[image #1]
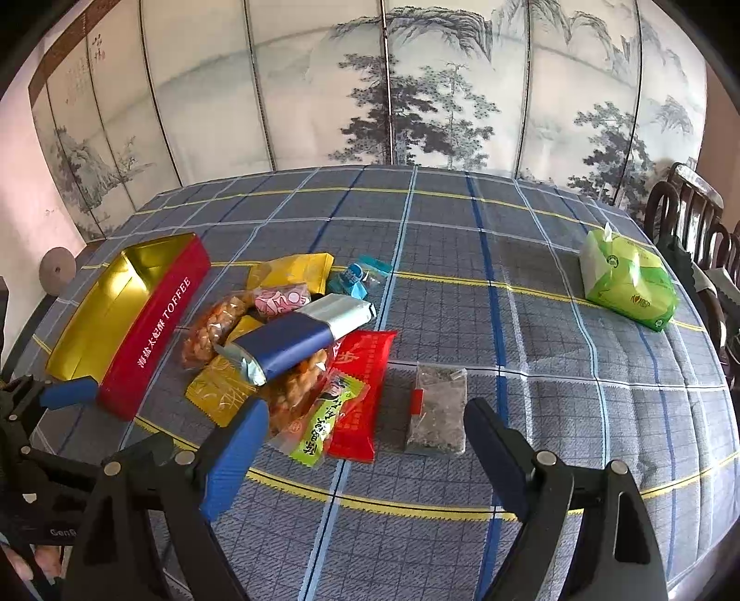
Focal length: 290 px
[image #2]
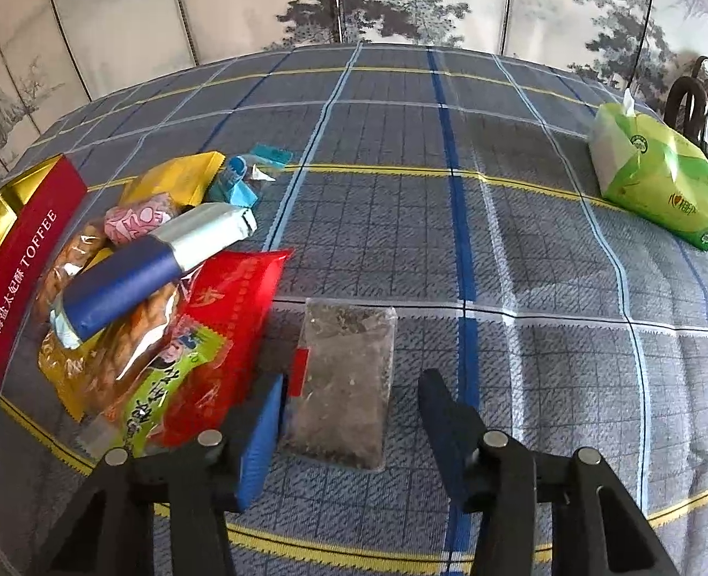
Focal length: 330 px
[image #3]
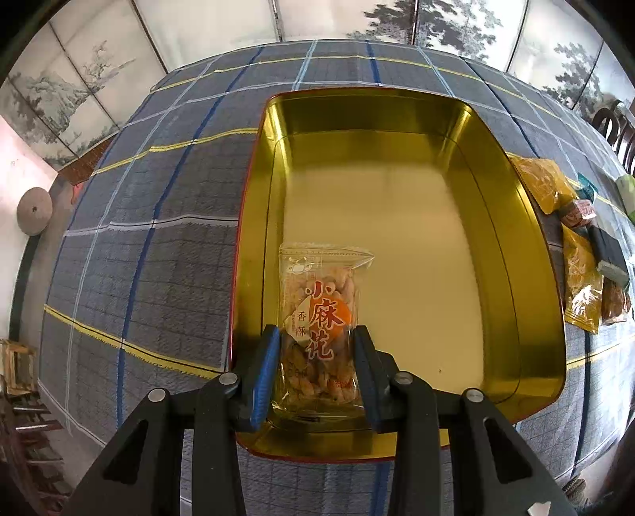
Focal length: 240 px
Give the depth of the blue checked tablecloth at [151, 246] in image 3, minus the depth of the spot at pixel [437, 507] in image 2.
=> 7.3 cm.
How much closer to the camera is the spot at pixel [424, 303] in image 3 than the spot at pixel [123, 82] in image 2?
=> 65.3 cm.
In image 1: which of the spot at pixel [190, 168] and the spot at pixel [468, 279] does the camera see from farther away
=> The spot at pixel [190, 168].
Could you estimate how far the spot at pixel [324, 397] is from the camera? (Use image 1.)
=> 17.3 cm.
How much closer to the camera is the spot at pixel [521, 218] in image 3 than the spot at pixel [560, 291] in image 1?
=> 14.8 cm.
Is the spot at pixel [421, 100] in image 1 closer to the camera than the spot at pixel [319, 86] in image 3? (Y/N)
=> N.
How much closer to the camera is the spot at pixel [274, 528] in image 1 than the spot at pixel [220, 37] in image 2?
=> 59.9 cm.
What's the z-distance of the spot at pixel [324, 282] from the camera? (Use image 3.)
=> 12.2 cm.
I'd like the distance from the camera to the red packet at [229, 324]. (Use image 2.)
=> 13.7 cm.
